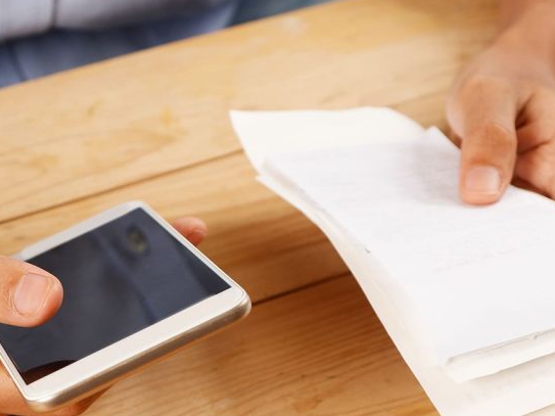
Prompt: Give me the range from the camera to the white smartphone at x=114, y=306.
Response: approximately 384 mm

